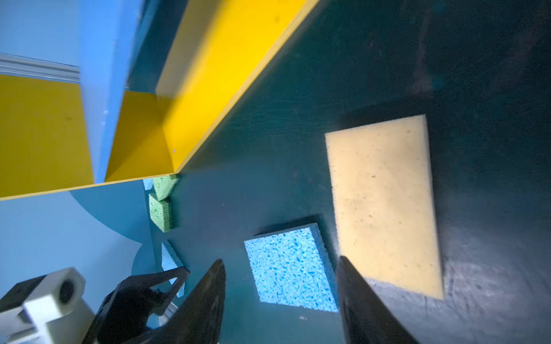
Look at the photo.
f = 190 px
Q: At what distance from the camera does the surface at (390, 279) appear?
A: 0.148 m
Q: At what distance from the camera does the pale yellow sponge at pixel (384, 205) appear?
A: 0.148 m
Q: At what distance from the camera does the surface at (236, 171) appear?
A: 0.298 m
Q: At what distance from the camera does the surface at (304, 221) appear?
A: 0.221 m
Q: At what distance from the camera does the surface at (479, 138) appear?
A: 0.124 m
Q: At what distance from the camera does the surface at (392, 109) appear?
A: 0.156 m
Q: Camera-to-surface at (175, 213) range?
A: 0.487 m
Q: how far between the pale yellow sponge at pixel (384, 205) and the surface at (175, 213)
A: 0.489 m
